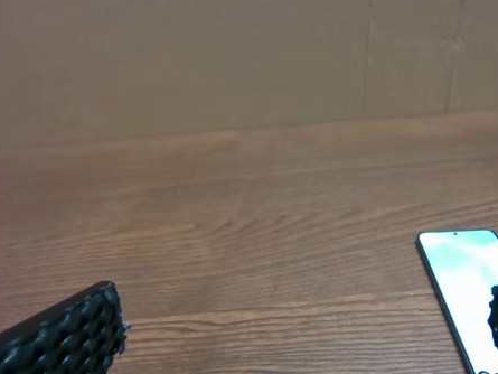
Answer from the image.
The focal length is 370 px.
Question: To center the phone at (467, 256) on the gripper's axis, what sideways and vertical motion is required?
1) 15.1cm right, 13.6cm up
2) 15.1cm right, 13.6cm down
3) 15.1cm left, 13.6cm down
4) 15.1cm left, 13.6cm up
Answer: 2

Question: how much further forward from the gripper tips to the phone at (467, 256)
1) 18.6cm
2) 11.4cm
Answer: 1

